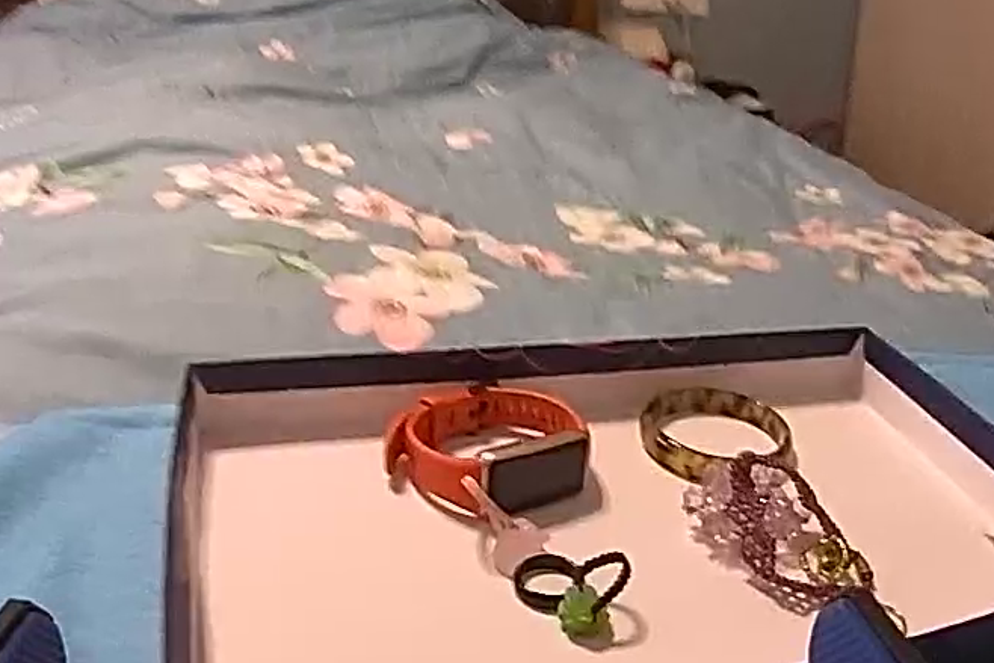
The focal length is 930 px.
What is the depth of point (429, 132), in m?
1.246
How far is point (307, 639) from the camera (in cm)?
25.3
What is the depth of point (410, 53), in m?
1.705
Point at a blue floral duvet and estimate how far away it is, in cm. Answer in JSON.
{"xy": [126, 188], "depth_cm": 74.6}
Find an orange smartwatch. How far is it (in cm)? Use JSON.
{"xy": [520, 474], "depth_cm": 30.5}
